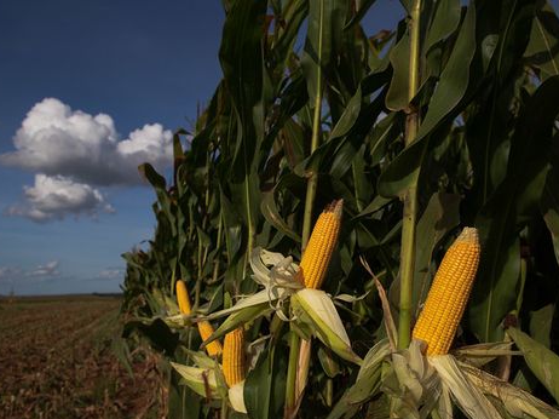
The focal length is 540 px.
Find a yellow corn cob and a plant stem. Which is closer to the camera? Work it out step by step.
Yellow corn cob: pixel (449, 294), depth ≈ 62.4 cm
Plant stem: pixel (292, 377), depth ≈ 86.2 cm
Compare the depths: 62.4 < 86.2
Answer: yellow corn cob
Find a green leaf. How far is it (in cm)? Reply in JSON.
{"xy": [512, 207], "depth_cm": 74.7}
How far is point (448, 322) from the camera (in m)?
0.622
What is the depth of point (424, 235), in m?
0.761
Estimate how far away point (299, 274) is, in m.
0.769
